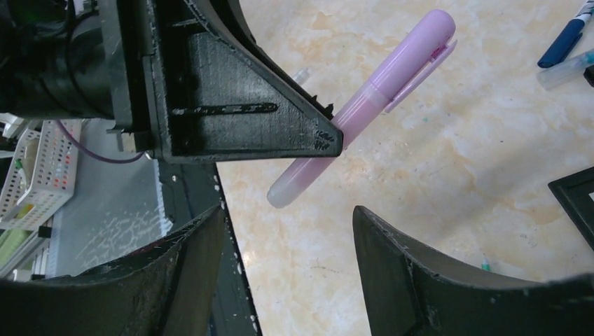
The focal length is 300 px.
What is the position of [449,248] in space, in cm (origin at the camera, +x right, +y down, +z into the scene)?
(12.5, 6.5, 24.7)

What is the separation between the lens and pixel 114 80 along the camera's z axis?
134mm

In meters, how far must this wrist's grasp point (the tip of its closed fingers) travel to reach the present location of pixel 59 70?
0.136

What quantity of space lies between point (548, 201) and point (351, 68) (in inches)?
9.38

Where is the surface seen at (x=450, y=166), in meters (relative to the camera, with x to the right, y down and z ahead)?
(0.135, -0.003, 0.267)

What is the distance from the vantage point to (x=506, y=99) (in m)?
0.259

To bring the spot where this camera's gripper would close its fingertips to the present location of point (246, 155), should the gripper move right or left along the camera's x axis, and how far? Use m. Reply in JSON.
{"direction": "left", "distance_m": 0.019}

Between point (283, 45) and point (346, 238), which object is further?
point (283, 45)

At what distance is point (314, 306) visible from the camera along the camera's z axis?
296 mm

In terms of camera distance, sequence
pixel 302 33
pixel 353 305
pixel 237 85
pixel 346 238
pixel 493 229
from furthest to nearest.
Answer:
pixel 302 33 > pixel 346 238 > pixel 353 305 > pixel 493 229 > pixel 237 85

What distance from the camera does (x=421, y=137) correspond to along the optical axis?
291 mm

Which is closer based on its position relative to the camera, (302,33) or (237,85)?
(237,85)

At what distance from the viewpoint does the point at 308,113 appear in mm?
134

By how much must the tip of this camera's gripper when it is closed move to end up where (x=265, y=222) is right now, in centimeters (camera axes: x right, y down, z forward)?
(-3.4, 4.3, 21.6)

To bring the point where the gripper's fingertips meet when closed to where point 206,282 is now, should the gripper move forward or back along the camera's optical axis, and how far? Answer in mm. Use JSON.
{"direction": "back", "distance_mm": 35}

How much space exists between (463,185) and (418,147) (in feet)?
0.178

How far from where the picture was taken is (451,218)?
253 millimetres

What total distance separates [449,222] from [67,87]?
27.9 cm

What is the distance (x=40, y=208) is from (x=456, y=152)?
0.853 metres

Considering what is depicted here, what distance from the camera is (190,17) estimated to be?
132 mm

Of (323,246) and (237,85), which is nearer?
(237,85)

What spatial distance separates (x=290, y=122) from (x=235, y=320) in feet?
0.946

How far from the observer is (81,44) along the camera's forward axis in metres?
0.147

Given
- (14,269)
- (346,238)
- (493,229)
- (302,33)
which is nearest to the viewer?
(493,229)

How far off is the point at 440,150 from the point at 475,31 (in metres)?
0.127

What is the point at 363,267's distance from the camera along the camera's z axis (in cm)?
12.6

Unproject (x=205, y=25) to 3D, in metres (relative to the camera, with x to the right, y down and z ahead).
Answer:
(-0.039, -0.061, 0.127)
